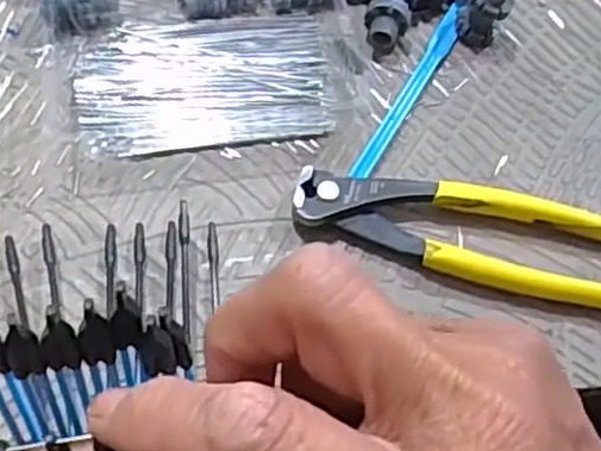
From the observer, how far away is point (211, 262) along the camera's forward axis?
0.33 metres

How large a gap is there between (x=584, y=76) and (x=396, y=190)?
13.1cm

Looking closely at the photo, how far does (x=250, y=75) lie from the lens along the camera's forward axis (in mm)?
381

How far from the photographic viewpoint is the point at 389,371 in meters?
0.14

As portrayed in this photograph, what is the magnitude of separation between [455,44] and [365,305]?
0.947ft

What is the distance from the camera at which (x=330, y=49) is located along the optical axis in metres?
0.39

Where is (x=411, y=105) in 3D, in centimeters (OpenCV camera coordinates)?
(5.5, -6.0, 37.3)

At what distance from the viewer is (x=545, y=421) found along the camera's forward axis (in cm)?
14.2

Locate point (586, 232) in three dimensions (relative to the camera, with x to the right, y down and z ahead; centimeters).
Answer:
(12.8, 0.3, 33.2)

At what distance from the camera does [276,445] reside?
0.13m

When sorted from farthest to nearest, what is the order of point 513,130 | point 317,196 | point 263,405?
point 513,130 > point 317,196 > point 263,405

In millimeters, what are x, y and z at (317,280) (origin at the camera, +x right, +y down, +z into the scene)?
(3, 10, 137)

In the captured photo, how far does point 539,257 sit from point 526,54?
0.398ft

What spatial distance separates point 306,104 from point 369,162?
0.156 ft

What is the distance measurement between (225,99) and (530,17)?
174mm

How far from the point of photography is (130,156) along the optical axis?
1.168 ft

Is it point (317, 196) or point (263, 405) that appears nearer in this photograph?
point (263, 405)

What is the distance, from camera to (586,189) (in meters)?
0.35

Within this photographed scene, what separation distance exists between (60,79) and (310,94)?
124 mm

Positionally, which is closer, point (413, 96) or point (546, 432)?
point (546, 432)

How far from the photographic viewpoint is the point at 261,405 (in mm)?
134

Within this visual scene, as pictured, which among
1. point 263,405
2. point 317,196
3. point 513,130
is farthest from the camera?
point 513,130

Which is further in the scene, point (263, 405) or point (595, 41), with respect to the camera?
point (595, 41)
